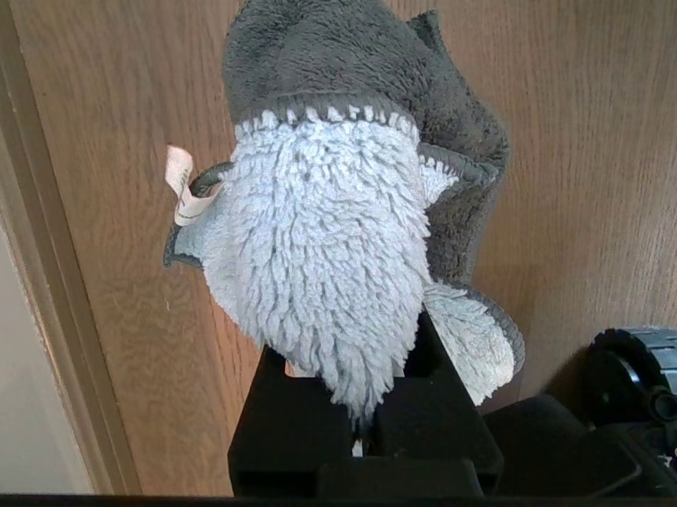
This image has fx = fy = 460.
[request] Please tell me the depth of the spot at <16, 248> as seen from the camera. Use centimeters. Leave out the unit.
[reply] 39.0
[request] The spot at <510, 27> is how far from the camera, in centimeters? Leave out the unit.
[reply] 40.6
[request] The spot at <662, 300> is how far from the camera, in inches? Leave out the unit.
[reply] 21.3
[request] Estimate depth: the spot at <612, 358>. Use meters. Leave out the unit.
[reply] 0.482
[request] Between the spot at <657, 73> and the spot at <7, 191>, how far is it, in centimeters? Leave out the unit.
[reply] 58.2
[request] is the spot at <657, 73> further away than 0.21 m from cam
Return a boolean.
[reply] True
